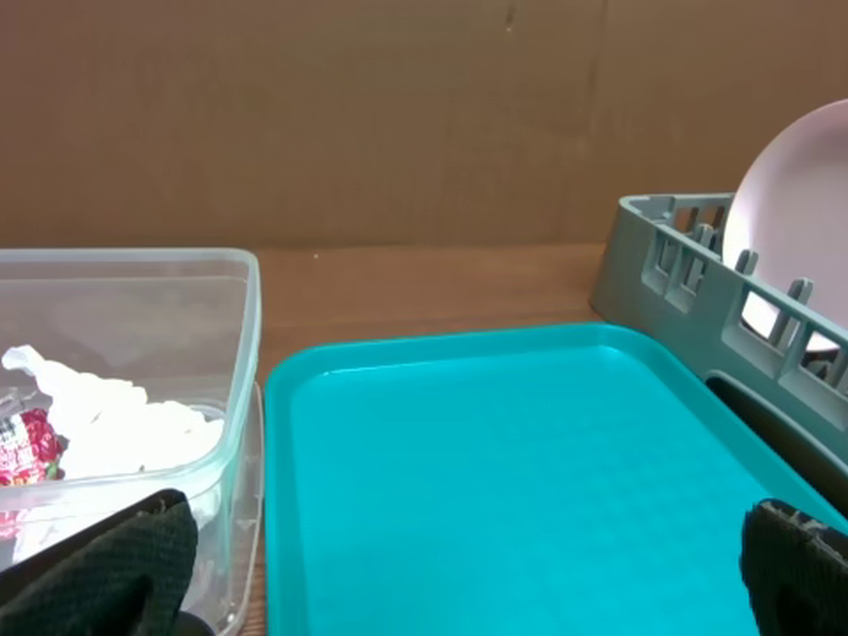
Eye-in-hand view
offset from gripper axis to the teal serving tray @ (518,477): right 27 millimetres, then down 157 millimetres
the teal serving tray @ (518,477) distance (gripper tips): 247 millimetres
